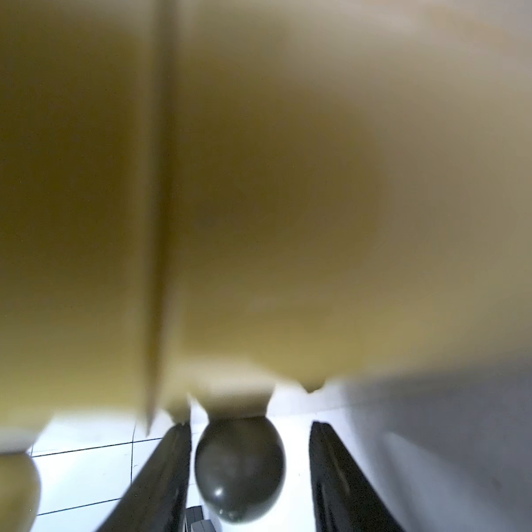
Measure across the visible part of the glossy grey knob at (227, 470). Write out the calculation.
True size ≈ 2.6 cm
Opposite edges: (194, 473), (285, 466)
Size in the image = √((285 - 194)² + (473 - 466)²) = 91 px
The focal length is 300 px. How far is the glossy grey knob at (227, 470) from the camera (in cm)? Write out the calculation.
Distance from the camera = focal length × true size / size in the image = 300 × 2.6 / 91 = 8.6 cm
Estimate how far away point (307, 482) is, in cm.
12.7
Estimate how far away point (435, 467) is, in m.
0.069
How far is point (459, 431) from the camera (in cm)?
6.3
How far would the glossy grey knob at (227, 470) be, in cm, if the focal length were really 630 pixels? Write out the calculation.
Distance from the camera = focal length × true size / size in the image = 630 × 2.6 / 91 = 18.0 cm
